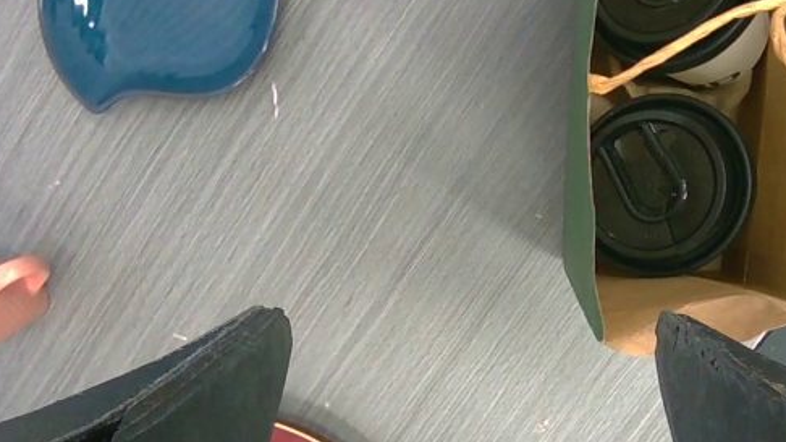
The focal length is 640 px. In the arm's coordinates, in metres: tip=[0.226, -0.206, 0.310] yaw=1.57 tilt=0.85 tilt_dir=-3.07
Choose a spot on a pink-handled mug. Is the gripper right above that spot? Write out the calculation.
Pink-handled mug: at (7, 298)
Going straight down, the gripper lands at: (508, 255)
Error right in the image ≈ -0.328 m
Error up in the image ≈ -0.027 m
Image right, in the arm's axes = (cos(yaw), sin(yaw)) = (cos(1.57), sin(1.57)) = (0.001, 1.000)
Image up, in the arm's axes = (-sin(yaw), cos(yaw)) = (-1.000, 0.001)
Move = error right * image right + error up * image up = -0.328 * (0.001, 1.000) + (-0.027) * (-1.000, 0.001) = (0.027, -0.328) m
Goal = tip + move = (0.226, -0.206) + (0.027, -0.328) = (0.253, -0.534) m
Distance to move = sqrt(0.027^2 + (-0.328)^2) = 0.329 m
Lined up (within 0.02 m)? 0.329 >= 0.02, so no
